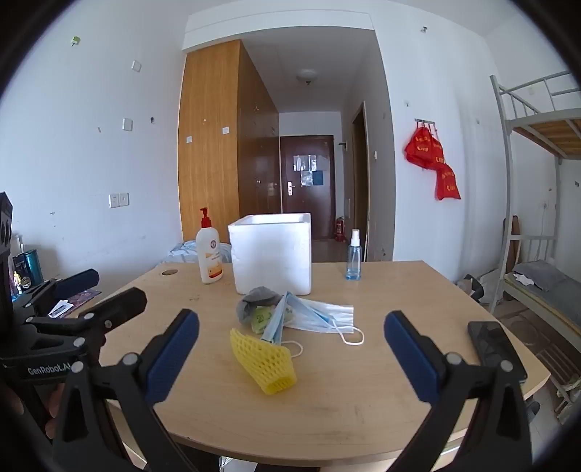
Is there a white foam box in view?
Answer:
yes
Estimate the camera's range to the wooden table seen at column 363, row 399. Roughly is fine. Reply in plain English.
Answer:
20 centimetres.
